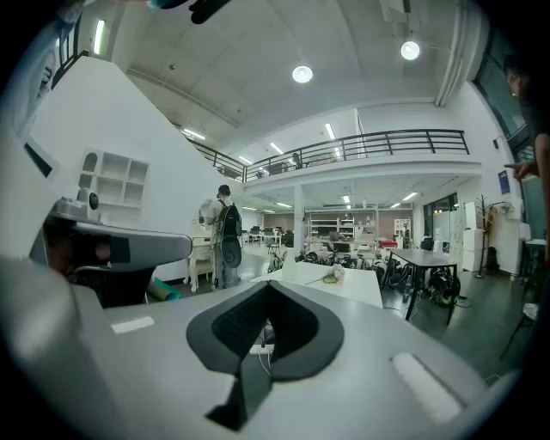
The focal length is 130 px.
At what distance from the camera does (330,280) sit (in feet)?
2.26

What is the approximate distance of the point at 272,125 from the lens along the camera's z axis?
14.598ft

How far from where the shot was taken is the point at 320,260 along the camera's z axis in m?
2.72

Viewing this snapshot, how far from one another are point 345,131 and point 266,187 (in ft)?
15.01

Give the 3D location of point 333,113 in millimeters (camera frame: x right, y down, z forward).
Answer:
(1994, -3446, 3380)

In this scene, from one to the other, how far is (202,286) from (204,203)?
150.1 cm

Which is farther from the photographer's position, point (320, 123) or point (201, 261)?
point (320, 123)

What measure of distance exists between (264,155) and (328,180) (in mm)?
5680

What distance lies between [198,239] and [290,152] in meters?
3.83

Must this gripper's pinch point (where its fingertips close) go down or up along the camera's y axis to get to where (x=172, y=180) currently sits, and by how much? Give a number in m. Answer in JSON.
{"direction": "up", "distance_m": 0.664}

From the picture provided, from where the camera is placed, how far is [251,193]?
489.1 centimetres

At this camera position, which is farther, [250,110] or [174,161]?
[250,110]

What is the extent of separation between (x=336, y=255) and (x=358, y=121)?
4758 millimetres

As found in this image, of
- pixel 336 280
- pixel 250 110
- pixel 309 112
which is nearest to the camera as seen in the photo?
pixel 336 280

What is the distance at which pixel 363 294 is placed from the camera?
0.52 m

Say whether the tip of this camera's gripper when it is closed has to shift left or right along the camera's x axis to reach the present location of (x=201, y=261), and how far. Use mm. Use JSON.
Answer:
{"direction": "left", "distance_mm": 1194}

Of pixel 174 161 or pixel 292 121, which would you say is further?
pixel 292 121

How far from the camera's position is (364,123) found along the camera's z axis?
2.85 metres

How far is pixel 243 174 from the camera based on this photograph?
5.27 m

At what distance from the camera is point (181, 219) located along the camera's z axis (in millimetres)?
1964

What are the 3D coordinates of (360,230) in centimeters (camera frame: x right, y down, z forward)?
(501.2, 78.9, 656.0)

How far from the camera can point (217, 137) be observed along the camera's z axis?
606.9 cm

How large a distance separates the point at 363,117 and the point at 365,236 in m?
3.54

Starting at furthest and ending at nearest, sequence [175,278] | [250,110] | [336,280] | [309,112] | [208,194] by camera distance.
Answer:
[250,110] → [309,112] → [208,194] → [175,278] → [336,280]

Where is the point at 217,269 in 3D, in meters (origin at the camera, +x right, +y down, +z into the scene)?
(-0.840, 0.804, 1.818)

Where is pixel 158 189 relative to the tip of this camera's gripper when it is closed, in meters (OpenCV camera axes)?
(-1.785, -0.485, 1.517)

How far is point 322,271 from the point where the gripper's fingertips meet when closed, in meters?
1.05
